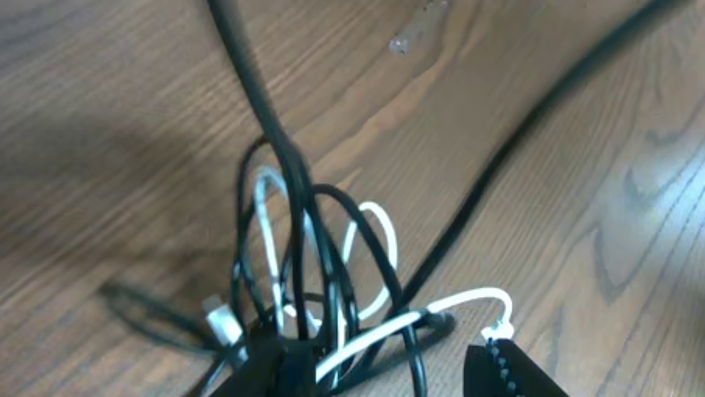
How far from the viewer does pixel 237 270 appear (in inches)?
12.23

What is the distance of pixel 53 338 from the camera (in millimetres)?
272

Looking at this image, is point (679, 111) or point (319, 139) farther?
point (679, 111)

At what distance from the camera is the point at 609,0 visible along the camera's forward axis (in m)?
0.514

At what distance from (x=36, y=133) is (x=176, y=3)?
125 millimetres

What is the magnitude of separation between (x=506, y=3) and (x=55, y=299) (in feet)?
1.389

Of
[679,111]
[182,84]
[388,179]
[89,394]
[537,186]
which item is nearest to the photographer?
[89,394]

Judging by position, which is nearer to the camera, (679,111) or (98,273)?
(98,273)

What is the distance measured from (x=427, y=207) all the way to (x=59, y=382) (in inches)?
9.45

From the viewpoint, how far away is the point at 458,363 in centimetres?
33.5

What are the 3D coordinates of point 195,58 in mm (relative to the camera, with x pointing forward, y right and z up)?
(346, -104, 94)

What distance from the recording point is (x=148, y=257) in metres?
0.298

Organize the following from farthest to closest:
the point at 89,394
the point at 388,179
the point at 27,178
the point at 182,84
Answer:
the point at 388,179
the point at 182,84
the point at 27,178
the point at 89,394

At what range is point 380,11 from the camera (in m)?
0.409

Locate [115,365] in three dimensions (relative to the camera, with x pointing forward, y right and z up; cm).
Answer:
(27.6, -12.4, -8.8)

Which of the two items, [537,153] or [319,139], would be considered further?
[537,153]

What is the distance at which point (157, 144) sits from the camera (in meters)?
0.320

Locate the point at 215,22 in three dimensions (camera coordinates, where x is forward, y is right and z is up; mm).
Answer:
(359, -95, 123)

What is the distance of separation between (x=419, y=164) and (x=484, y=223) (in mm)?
67

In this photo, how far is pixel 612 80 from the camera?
475mm

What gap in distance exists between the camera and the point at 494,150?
1.315 feet

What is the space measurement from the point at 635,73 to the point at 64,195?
0.507 m

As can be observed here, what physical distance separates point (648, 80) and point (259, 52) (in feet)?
1.290
